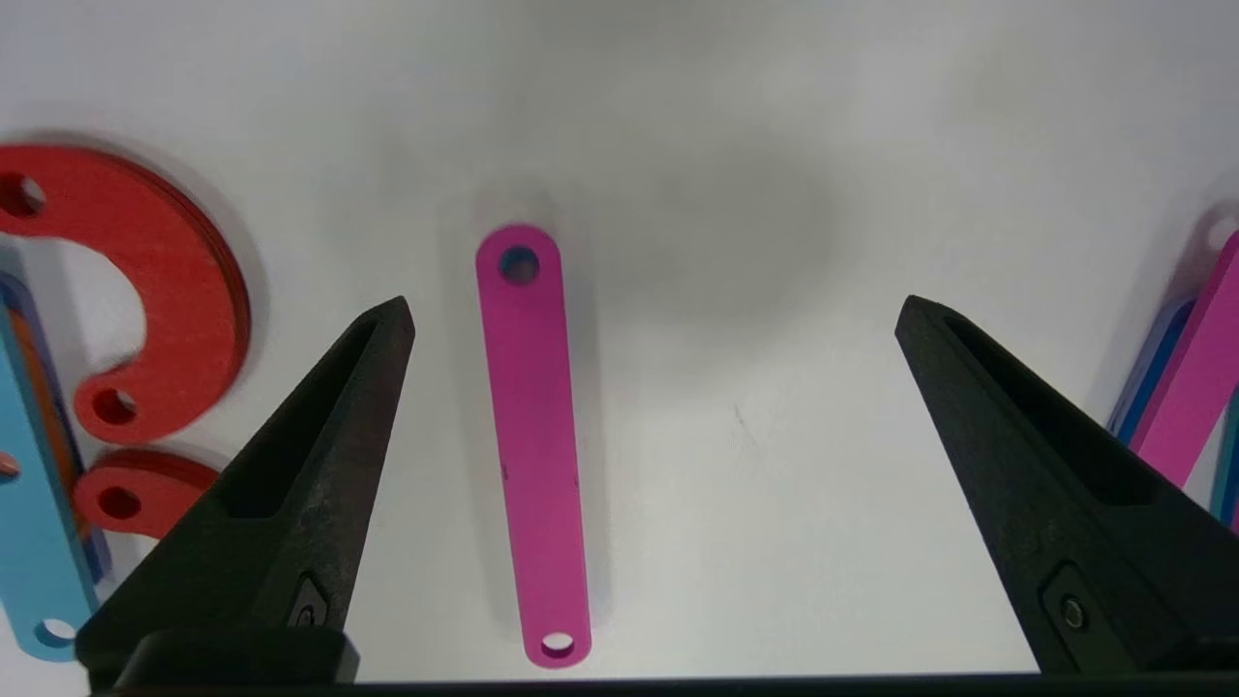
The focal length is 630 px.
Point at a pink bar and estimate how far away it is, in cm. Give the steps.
Pixel: (523, 308)
Endpoints: (499, 450), (574, 442)
Size in the image = √((574 - 499)² + (450 - 442)²) = 75 px
Actual size ≈ 1.9 cm
Depth = focal length × actual size / size in the image = 630 × 1.9 / 75 = 16.0 cm
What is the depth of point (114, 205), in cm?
13.5
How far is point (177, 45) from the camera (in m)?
0.134
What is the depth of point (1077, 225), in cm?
16.5
